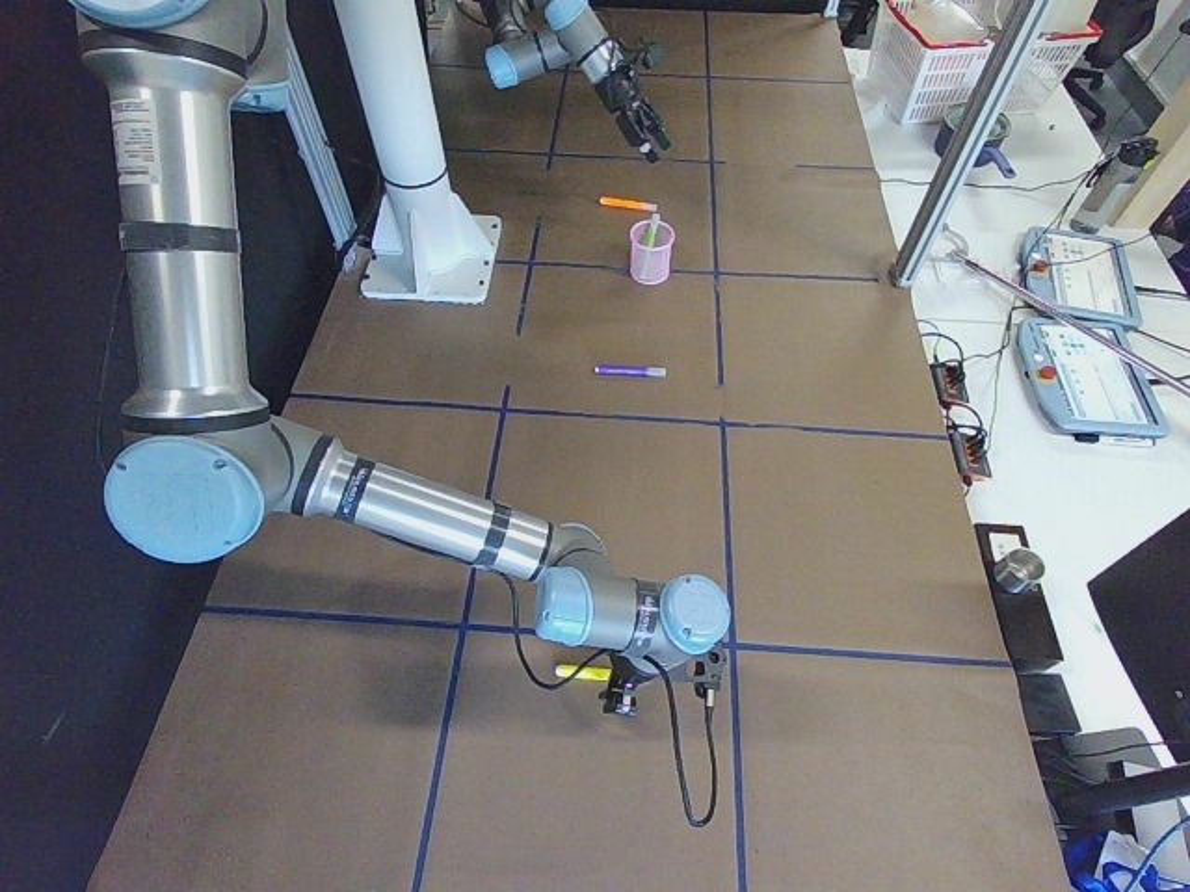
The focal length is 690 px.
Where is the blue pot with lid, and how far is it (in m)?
(947, 127), 1.863 m
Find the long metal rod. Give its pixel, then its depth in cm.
(984, 272), 159.7 cm
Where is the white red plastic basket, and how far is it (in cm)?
(930, 58), 179.4 cm
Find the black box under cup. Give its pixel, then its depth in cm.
(1027, 621), 106.8 cm
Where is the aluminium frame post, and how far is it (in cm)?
(1014, 36), 102.7 cm
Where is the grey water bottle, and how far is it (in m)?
(1099, 197), 1.627 m
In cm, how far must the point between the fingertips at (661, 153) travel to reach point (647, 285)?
26.0
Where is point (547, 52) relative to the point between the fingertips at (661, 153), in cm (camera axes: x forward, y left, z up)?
-0.9, 21.6, 18.7
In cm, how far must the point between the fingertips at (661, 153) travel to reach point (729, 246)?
29.5
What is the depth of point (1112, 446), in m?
1.332
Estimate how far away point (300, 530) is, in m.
1.115
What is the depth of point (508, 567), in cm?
80.2
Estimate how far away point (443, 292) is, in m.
1.414
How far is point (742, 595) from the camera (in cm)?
105.0
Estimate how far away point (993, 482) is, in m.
1.293
